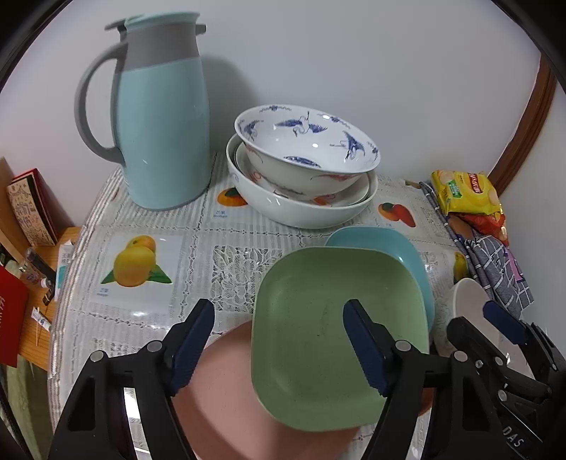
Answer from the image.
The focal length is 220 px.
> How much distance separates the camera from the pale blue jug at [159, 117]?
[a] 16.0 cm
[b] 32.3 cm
[a] 16.0 cm
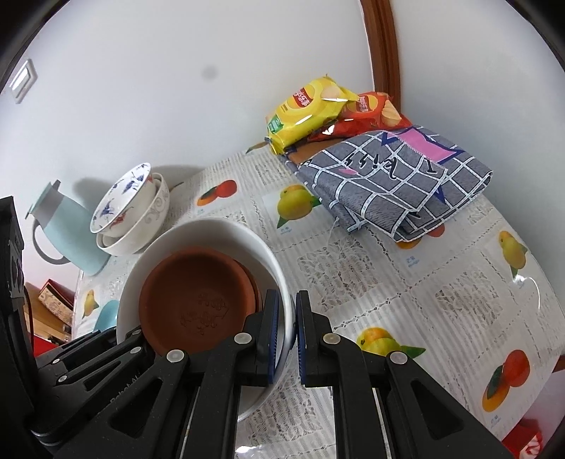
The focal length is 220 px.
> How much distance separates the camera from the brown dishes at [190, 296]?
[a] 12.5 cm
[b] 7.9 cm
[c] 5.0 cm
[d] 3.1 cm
[a] 12.5 cm
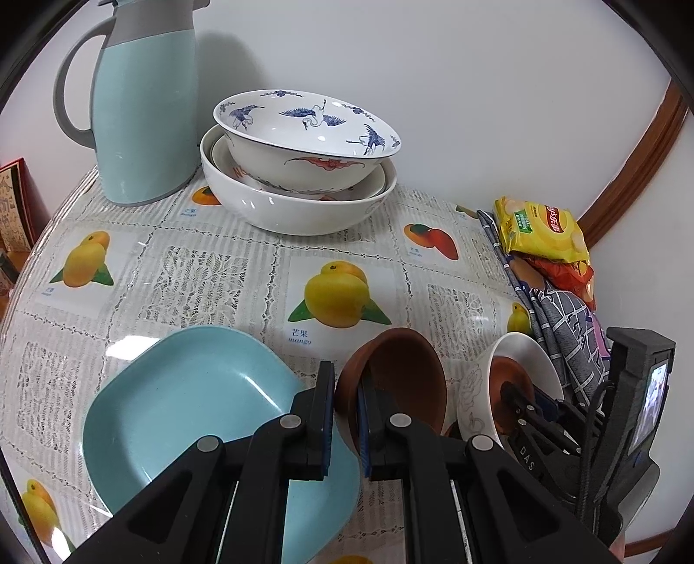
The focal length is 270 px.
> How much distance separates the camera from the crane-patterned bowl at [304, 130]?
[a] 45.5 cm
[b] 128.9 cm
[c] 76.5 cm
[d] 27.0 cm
[d] 27.0 cm
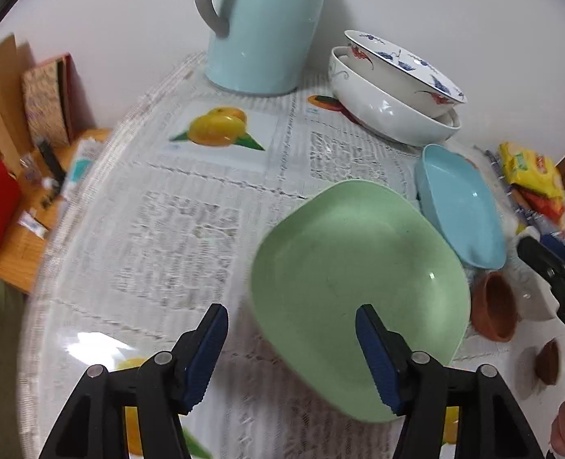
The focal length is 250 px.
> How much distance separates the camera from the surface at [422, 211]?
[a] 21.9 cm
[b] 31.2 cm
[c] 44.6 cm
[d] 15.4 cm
[a] 21.9 cm
